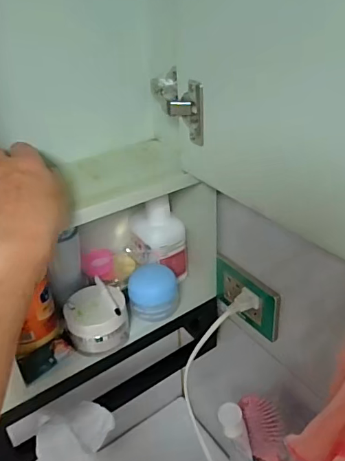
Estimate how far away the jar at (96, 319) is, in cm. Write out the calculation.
Opposite edges: (95, 284), (95, 355)
Actual span ≈ 8.3 cm
Apparent span = 355 - 284 = 71 px
Focal length ≈ 440 px
Distance from the camera = focal length * actual span / apparent span = 440 * 8.3 / 71 = 51.4 cm
